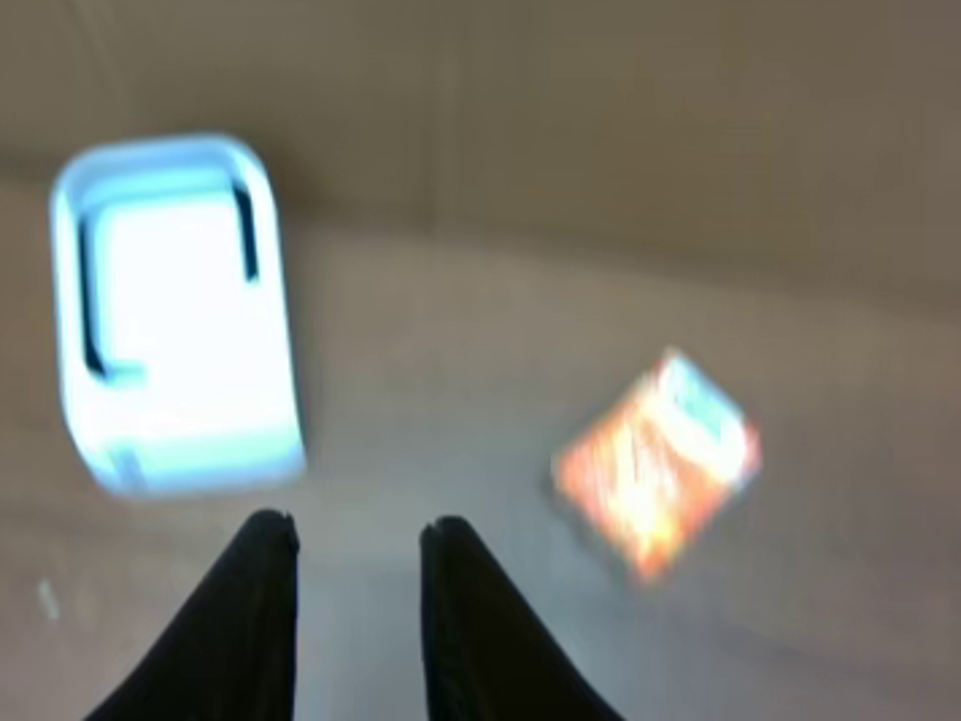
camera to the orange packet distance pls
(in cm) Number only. 37.3
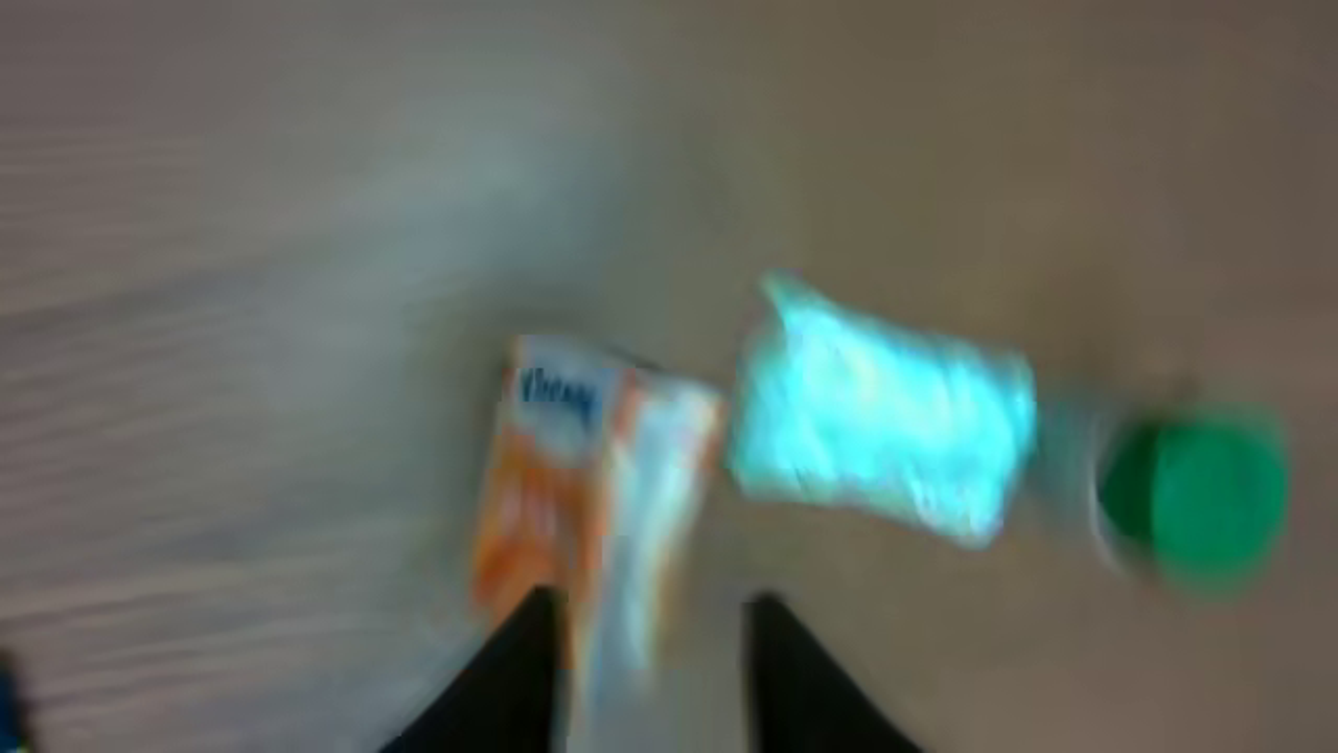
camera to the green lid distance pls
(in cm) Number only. 23.8
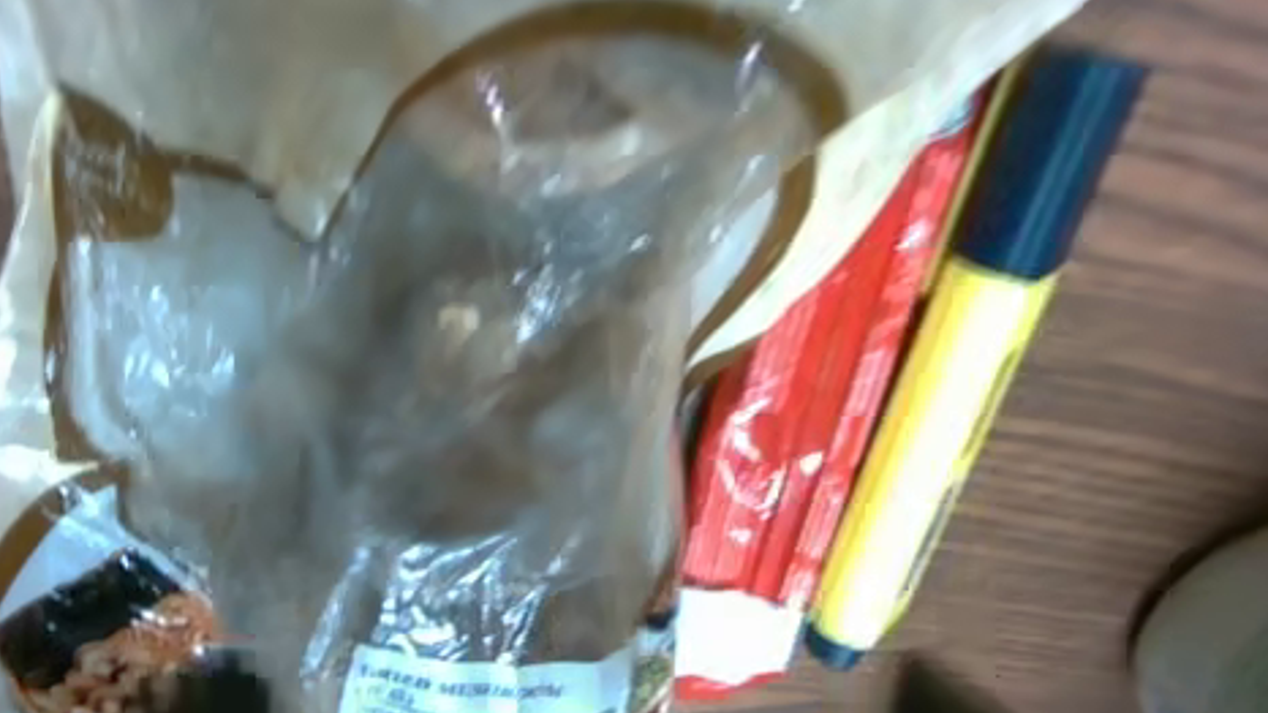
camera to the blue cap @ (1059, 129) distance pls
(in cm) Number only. 12.5
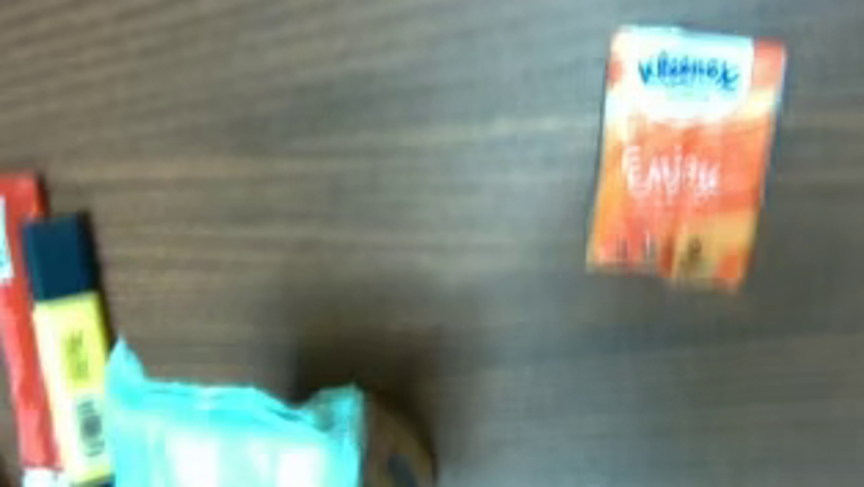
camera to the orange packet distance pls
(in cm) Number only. 26.3
